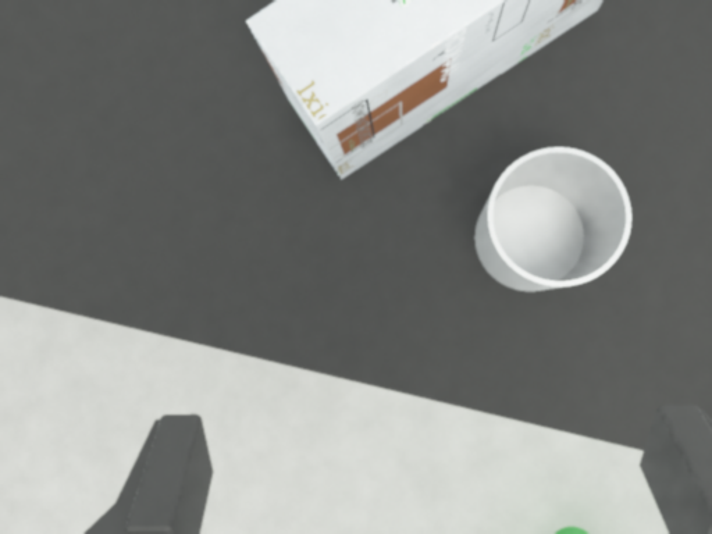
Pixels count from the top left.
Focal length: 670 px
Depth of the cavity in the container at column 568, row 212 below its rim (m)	0.066 m
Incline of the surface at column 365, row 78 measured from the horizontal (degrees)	1 deg
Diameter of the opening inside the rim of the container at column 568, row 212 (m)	0.056 m
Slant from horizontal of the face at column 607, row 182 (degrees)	88 deg
